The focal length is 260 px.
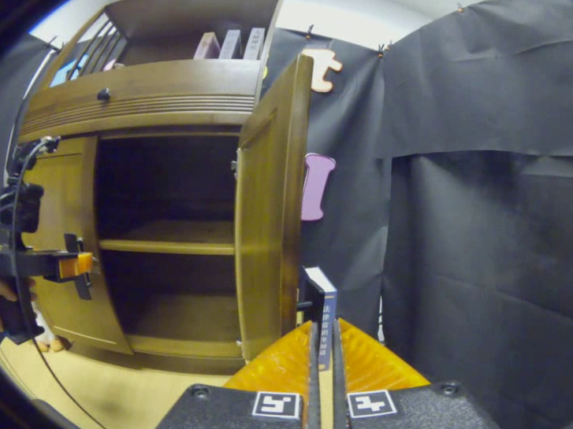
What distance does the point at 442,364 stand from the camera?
52.4 centimetres

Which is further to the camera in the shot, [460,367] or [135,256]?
[135,256]

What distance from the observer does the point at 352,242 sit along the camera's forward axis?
3.555ft

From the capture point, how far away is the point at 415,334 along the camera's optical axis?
679 mm

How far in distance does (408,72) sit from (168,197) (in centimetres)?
103.3

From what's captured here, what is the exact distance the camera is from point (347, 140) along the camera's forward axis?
1.059 m

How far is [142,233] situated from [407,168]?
874 mm

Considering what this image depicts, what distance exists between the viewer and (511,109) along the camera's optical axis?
0.378m

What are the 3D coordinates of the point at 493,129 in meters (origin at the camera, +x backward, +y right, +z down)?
(-0.439, 0.501, -0.253)

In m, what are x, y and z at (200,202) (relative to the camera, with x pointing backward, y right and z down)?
(-0.699, -0.248, -0.040)

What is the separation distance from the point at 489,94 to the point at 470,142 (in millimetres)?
176

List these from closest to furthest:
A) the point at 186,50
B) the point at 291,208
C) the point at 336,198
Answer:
the point at 291,208 → the point at 186,50 → the point at 336,198

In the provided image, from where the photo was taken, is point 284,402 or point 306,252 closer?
point 284,402

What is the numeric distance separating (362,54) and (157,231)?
4.311 ft

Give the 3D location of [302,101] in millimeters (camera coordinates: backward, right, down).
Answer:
(-127, 7, -71)

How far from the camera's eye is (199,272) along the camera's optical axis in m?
0.782

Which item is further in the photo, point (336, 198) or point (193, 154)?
point (336, 198)

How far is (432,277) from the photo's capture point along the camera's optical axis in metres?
0.639

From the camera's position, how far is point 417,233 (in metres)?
0.735

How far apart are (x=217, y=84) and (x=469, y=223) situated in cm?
67.8

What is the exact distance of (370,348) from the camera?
0.100 meters

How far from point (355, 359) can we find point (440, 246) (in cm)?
66.9

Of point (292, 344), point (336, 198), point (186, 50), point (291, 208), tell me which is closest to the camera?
point (292, 344)
